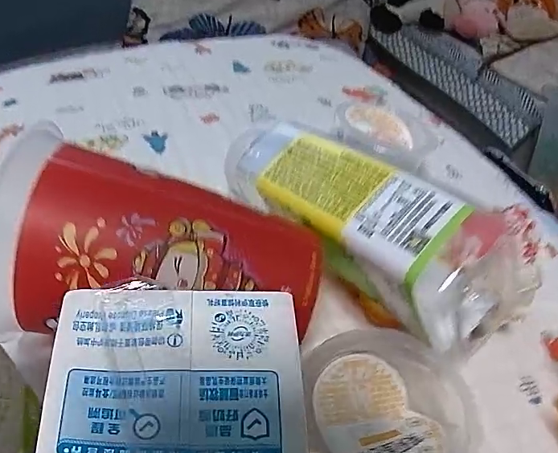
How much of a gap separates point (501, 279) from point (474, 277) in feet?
0.075

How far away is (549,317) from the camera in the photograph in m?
0.257

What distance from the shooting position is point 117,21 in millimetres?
1057

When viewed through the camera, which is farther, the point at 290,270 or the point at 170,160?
the point at 170,160

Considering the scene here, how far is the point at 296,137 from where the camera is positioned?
0.232 meters

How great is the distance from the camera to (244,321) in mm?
123

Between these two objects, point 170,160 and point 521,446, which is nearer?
point 521,446

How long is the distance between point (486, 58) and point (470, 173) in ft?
2.703

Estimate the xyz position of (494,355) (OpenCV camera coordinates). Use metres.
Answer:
(0.110, 0.057, 0.227)

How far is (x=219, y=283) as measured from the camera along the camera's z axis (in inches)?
6.37

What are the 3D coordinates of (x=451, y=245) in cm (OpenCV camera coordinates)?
(5.7, 0.4, 15.8)

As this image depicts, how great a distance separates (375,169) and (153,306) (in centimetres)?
10.9

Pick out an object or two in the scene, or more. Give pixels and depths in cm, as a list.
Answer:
- red cup (159, 250): 15.8 cm

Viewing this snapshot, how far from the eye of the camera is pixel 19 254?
0.144 meters

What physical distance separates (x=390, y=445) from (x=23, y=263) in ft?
0.455

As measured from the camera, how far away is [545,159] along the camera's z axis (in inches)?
33.40

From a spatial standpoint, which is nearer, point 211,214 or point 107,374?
point 107,374

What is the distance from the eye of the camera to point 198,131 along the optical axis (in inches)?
13.68
